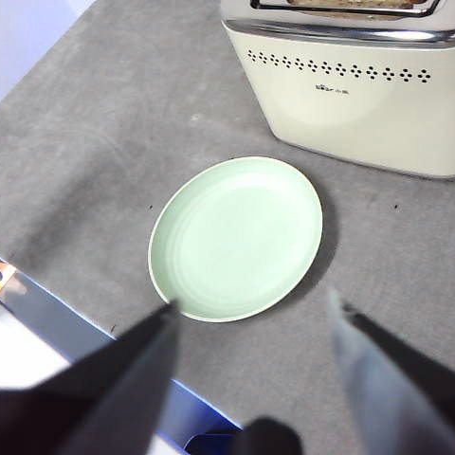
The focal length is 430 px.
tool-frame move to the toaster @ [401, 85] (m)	right 0.111, up 0.054 and forward 0.233
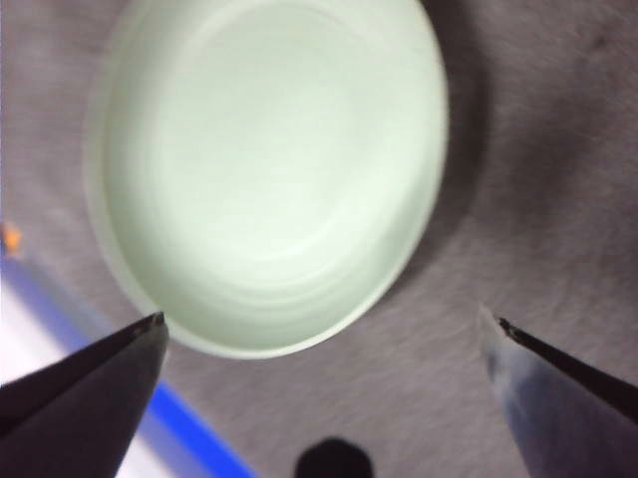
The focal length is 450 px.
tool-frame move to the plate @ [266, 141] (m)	left 0.030, up 0.036 and forward 0.110
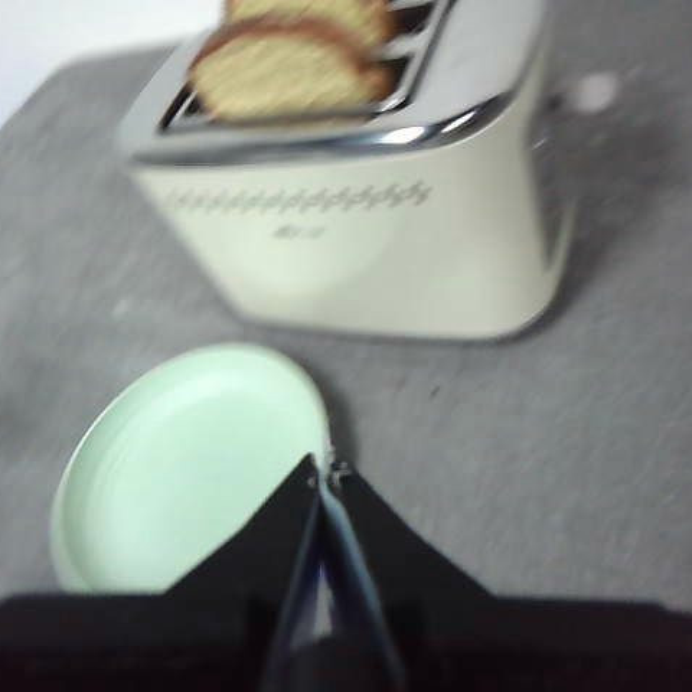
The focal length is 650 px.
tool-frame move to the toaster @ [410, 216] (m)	right 0.045, up 0.012 and forward 0.225
